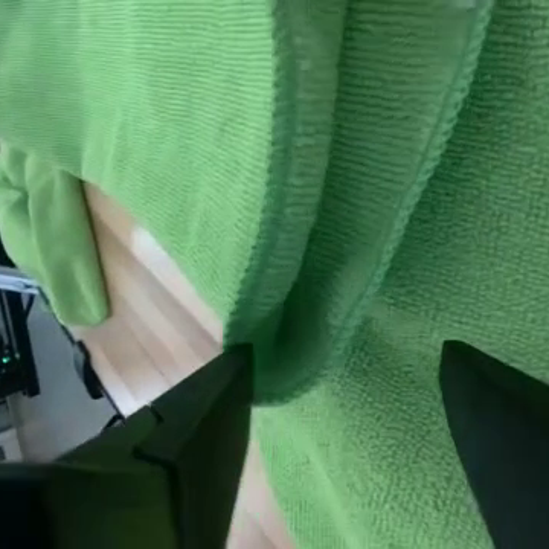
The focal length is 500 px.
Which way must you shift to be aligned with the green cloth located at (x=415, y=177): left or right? right
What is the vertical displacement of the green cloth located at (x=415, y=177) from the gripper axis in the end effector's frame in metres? 0.038 m up
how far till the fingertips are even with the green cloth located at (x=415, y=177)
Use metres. about 0.017 m
